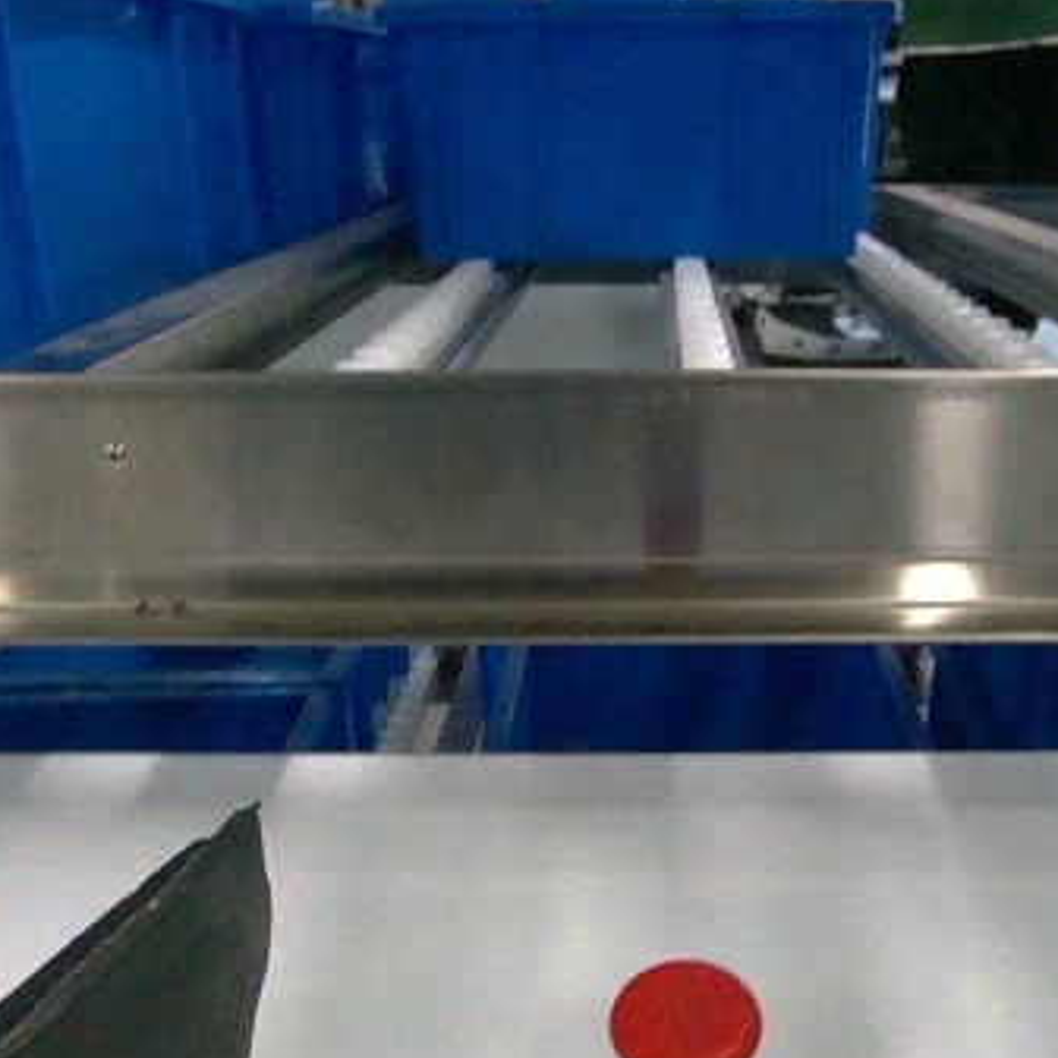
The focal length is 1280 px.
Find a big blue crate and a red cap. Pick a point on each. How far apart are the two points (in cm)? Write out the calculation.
Big blue crate: at (735, 152), depth ≈ 88.7 cm
Red cap: at (684, 1018), depth ≈ 31.8 cm
Gap in the image plane ≈ 42.0 cm
Depth gap = 88.7 - 31.8 = 56.9 cm
Total distance = √(gap in the image plane² + depth gap²) = √(42.0² + 56.9²) = 70.7 cm
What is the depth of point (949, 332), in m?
0.727
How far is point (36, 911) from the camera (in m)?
0.449
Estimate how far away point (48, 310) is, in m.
0.566
